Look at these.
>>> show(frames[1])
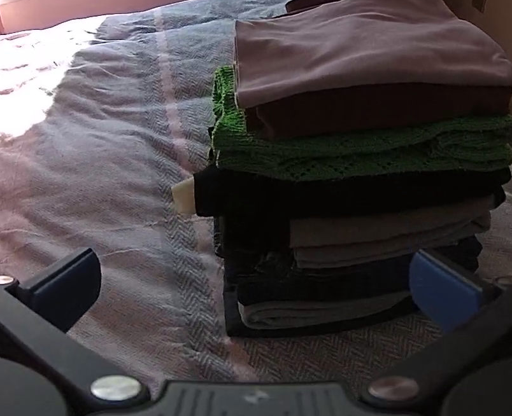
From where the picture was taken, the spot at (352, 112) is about 36.2 cm away.
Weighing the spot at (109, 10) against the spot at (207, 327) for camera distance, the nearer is the spot at (207, 327).
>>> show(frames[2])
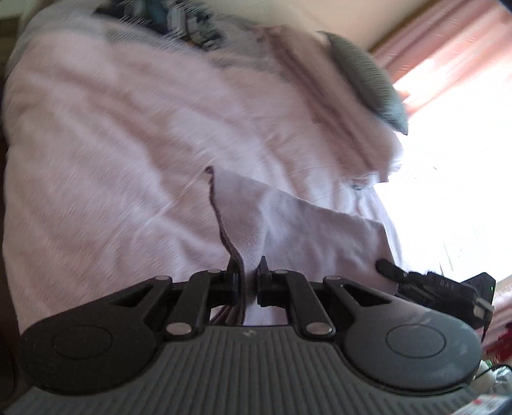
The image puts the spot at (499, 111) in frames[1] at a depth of 36.9 cm.
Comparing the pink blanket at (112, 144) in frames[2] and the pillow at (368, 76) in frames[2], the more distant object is the pillow.
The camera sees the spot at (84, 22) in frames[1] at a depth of 109.2 cm.
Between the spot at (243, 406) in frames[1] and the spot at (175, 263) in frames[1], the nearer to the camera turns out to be the spot at (243, 406) in frames[1].
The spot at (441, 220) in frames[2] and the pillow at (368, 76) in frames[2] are 217.1 cm apart.
